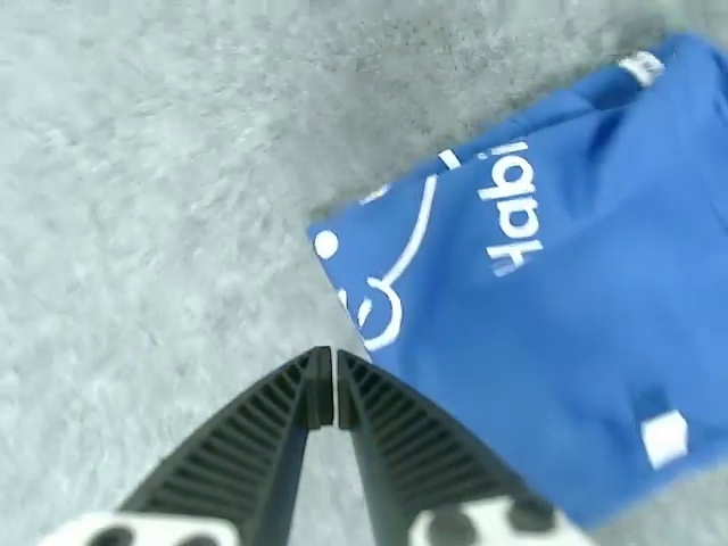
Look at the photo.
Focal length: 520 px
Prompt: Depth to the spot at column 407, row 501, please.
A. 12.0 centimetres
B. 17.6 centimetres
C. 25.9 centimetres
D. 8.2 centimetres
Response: D

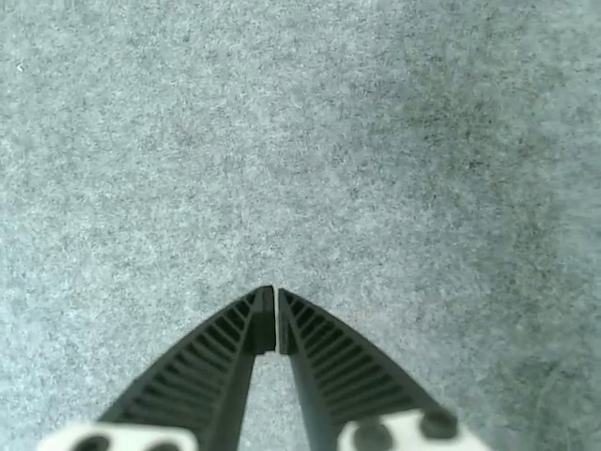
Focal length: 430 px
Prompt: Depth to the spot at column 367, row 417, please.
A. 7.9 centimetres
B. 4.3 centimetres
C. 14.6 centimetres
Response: A

